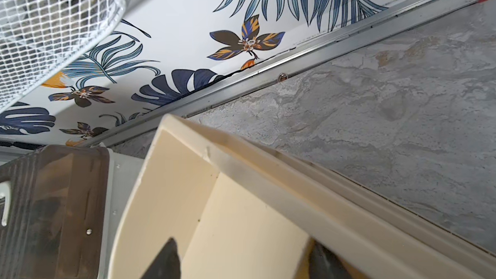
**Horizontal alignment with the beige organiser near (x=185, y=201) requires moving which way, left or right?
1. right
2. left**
2

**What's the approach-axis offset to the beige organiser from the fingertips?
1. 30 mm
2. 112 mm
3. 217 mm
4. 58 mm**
4

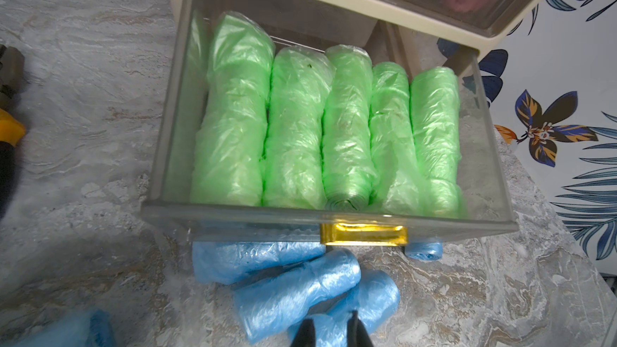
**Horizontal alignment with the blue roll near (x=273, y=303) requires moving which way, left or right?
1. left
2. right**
1

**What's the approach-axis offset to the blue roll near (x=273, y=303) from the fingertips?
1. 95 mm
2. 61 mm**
2

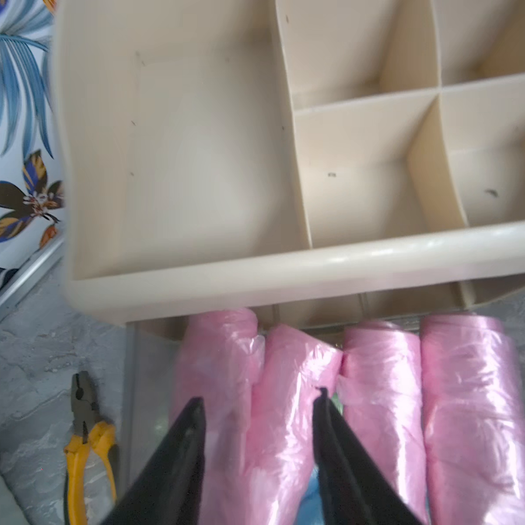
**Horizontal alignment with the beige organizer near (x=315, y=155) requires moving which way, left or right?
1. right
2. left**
1

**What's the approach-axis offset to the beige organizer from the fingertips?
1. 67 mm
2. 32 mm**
1

